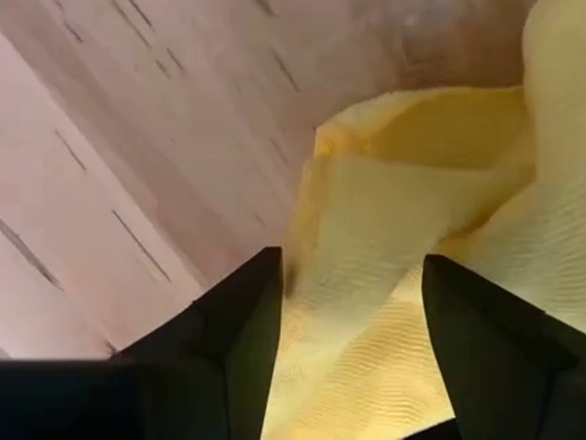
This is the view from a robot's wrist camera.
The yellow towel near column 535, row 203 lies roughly 4.5cm from the fingertips.
